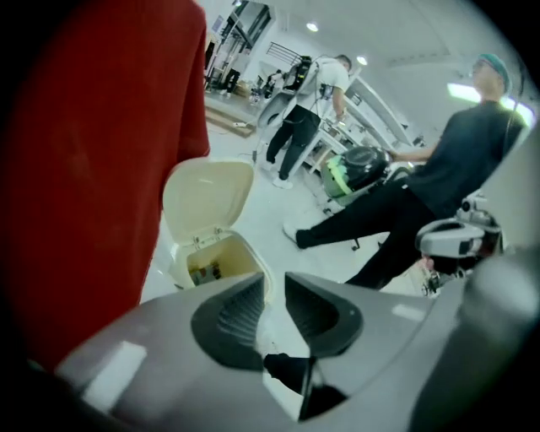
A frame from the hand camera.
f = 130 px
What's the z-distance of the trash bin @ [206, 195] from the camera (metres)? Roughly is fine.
~0.2 metres
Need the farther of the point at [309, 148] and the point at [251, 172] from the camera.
the point at [309, 148]
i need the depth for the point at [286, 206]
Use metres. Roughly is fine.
~1.3 metres
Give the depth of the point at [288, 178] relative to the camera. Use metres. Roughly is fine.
~1.6 metres
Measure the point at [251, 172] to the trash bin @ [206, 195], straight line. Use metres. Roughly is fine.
~0.1 metres
